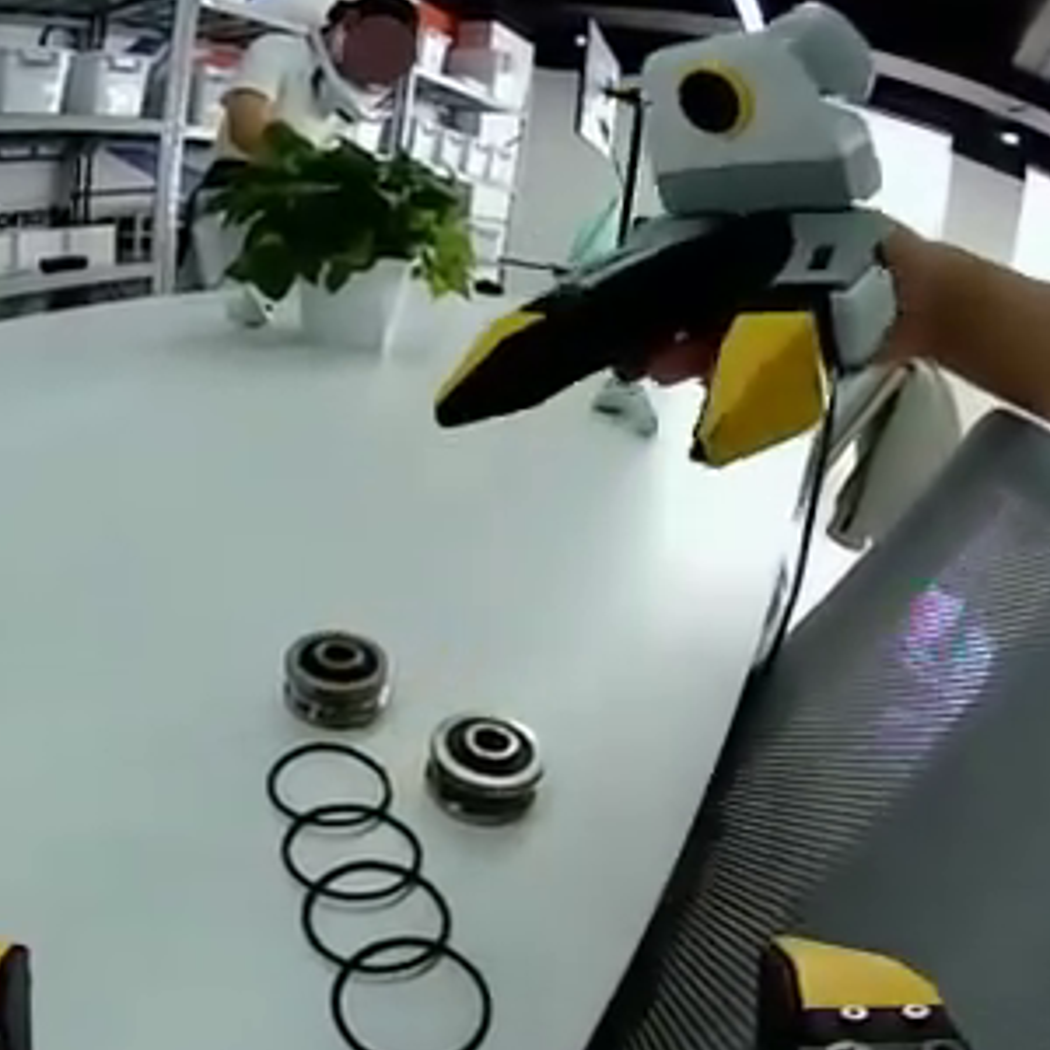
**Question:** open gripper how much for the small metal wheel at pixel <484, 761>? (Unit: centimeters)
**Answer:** Something like 3.9cm.

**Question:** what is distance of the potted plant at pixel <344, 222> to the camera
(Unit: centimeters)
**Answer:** Depth: 81.4cm.

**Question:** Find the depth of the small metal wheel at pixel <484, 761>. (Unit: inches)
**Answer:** The depth is 9.9in.

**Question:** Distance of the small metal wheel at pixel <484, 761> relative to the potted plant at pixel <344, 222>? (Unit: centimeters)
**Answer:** Just about 78.3cm.

